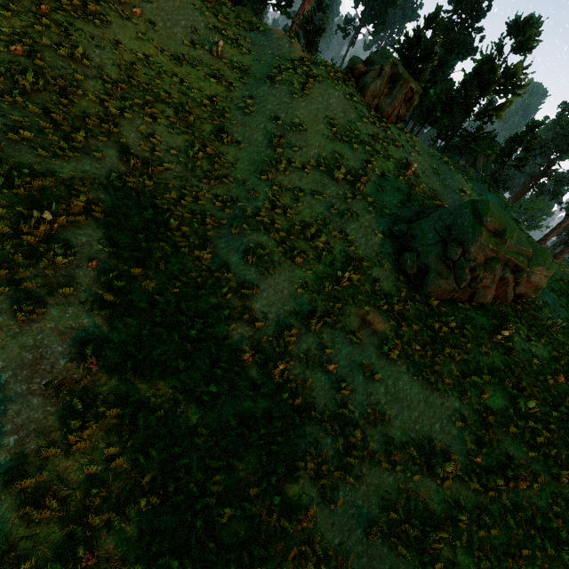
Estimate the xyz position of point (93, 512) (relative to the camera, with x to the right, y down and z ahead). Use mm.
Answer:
(-3776, 4515, 5633)

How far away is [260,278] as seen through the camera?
983 centimetres

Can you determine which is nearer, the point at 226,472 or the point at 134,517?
the point at 134,517

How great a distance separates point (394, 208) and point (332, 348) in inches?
291

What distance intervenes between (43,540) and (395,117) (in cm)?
2241

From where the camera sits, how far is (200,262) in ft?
30.5

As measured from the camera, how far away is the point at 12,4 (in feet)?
30.9

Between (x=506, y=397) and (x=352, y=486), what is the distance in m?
6.09

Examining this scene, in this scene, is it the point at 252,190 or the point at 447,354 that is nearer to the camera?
the point at 447,354

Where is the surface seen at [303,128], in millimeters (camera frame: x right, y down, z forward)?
(879, -7173, 13078)

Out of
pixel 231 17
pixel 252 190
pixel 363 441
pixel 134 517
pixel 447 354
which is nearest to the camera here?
pixel 134 517

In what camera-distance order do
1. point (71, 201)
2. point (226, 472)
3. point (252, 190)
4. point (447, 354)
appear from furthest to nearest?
point (252, 190), point (447, 354), point (71, 201), point (226, 472)

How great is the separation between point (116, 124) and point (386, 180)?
11.3 metres

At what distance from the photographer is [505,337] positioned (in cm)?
1091

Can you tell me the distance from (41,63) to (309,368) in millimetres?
13043

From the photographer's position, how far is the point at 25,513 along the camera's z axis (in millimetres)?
5164

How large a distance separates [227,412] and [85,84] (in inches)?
477

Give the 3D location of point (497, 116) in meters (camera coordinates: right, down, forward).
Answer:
(16.64, -13.17, 22.23)

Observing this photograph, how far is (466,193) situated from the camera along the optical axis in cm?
1554

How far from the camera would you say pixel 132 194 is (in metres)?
9.28

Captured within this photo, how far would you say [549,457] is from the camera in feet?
28.9

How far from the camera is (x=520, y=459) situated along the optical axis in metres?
8.75

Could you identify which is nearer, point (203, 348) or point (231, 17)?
point (203, 348)
